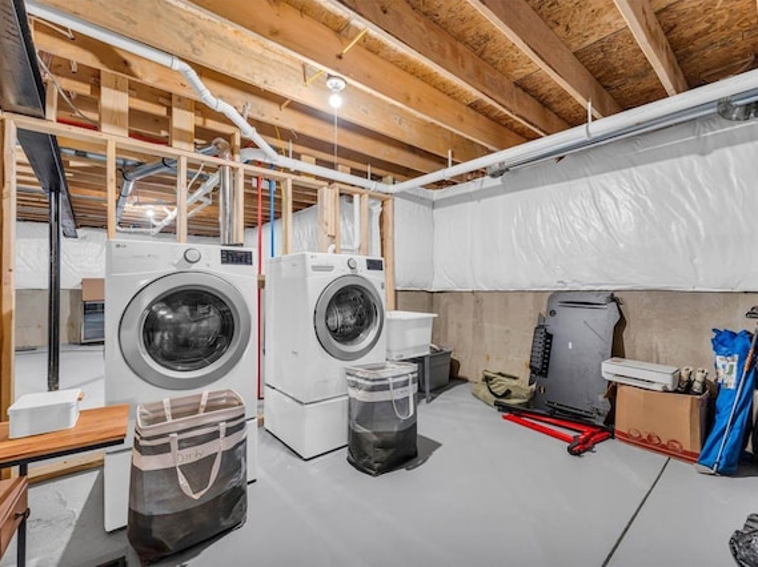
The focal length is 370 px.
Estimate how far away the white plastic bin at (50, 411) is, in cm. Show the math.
Edges: (7, 413), (82, 399)
Physical span ≈ 26.1 cm
Span in the image = sqrt((82 - 7)^2 + (413 - 399)^2) = 76 px
Depth = focal length * physical span / span in the image = 370 * 26.1 / 76 = 127.1 cm
